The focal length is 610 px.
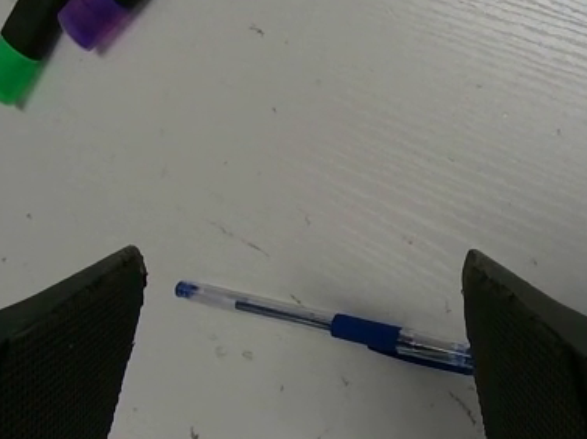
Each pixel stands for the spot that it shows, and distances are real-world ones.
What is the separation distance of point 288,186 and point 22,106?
17.6 centimetres

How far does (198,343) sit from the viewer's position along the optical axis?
12.13 inches

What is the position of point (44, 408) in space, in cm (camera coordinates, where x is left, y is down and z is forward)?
(4.0, 3.0, 10.1)

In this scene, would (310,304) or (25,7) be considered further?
(25,7)

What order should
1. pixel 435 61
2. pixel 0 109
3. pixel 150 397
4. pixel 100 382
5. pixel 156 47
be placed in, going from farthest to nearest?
pixel 0 109 → pixel 150 397 → pixel 156 47 → pixel 435 61 → pixel 100 382

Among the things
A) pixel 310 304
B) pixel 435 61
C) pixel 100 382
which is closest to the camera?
pixel 100 382

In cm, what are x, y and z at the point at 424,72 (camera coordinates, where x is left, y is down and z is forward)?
(-5.3, -5.9, 24.0)

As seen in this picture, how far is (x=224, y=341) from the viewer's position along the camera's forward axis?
30.0 cm

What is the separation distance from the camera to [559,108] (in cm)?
21.7

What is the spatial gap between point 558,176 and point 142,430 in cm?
24.6

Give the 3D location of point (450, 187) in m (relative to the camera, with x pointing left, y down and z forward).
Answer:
(-0.063, -0.013, 0.240)

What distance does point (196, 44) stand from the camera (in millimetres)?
290

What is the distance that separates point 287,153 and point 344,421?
122 mm

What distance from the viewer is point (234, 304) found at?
0.294 m

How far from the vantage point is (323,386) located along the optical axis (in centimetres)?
27.7

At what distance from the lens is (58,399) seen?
0.106 m

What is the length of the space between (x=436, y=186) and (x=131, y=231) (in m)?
0.163

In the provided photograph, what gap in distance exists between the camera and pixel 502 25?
224 millimetres

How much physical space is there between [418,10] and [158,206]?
15.9 centimetres

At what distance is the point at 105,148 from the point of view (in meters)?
0.324

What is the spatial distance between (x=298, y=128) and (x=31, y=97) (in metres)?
0.170

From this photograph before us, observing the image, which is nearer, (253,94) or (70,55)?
(253,94)
